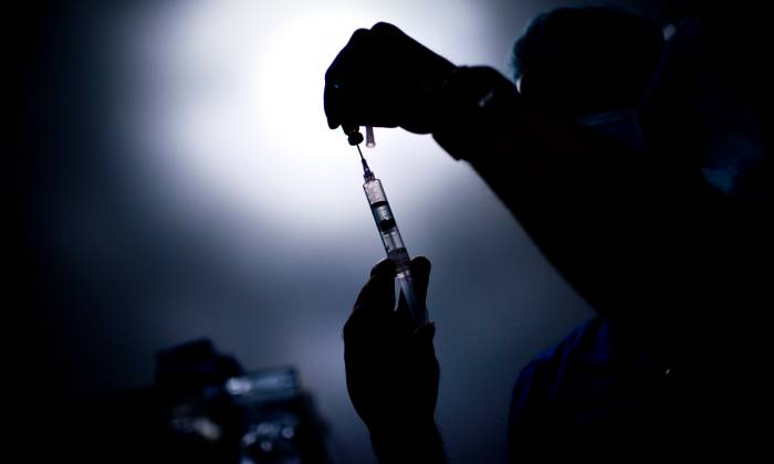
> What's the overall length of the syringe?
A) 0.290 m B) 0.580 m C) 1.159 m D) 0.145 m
D)
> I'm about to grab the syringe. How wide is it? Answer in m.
0.014 m.
